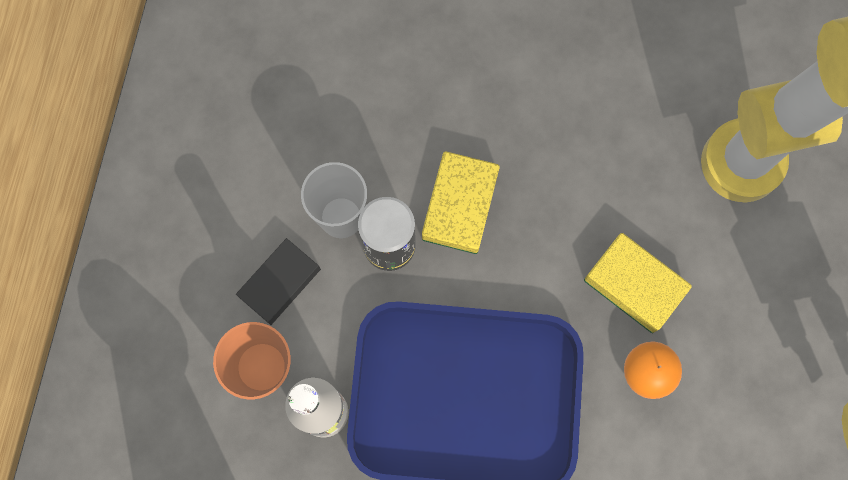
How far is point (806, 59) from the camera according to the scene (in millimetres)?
1402

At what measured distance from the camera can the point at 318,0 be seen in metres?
1.420

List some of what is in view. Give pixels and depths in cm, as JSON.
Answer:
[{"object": "cup", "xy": [334, 198], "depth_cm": 135.2}, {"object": "can", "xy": [387, 233], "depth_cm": 122.5}]

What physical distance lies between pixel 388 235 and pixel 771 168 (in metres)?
0.482

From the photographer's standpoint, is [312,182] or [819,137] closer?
[819,137]

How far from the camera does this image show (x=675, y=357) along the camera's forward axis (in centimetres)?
126.3

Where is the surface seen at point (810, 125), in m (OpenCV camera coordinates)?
(0.403, -0.119, 1.107)

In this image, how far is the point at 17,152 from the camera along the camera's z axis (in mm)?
1146

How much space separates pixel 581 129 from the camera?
138.1 cm

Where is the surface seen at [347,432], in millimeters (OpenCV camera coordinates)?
(-91, 229, 1262)

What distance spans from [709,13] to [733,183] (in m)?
0.248

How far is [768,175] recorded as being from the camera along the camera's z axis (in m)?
1.331

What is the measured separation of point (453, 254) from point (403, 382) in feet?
0.568

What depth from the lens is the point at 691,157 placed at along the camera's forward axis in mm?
1372

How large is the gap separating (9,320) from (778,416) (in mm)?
919

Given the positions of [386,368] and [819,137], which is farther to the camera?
[386,368]

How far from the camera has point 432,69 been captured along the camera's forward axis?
1.398 metres

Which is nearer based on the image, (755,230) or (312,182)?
(312,182)
